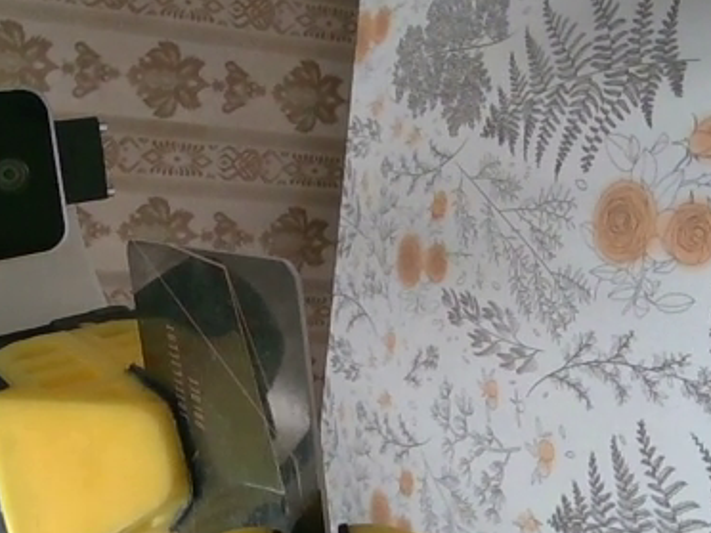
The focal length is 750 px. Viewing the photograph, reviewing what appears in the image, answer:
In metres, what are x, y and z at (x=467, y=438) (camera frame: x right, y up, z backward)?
(0.070, -0.109, -0.477)

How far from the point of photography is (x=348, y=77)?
0.742 m

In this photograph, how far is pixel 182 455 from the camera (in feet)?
0.373

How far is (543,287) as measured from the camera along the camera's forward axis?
41.4cm

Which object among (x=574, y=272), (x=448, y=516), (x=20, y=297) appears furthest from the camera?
(x=448, y=516)

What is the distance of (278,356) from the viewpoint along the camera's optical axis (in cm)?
8.5

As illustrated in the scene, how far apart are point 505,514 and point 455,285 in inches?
5.77

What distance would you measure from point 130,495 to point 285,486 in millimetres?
37

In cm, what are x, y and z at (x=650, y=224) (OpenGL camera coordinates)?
(13.2, 1.9, -34.5)

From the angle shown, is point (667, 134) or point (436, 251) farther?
point (436, 251)

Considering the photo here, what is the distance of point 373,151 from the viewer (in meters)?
0.624

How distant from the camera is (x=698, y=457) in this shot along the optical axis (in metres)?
0.316

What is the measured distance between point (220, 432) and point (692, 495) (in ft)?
0.912

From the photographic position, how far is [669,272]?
0.334m

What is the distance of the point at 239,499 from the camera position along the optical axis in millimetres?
100

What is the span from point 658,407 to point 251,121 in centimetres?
48.4

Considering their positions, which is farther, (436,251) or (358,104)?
(358,104)

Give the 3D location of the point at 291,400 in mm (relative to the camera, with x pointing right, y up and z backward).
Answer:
(-7, -15, -84)

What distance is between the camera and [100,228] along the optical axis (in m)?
0.671

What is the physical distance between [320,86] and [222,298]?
0.663 meters

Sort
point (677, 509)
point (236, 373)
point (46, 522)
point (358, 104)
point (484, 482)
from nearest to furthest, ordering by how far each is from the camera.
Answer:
point (236, 373) → point (46, 522) → point (677, 509) → point (484, 482) → point (358, 104)

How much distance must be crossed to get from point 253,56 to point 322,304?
254 mm

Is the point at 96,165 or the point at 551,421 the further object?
the point at 551,421
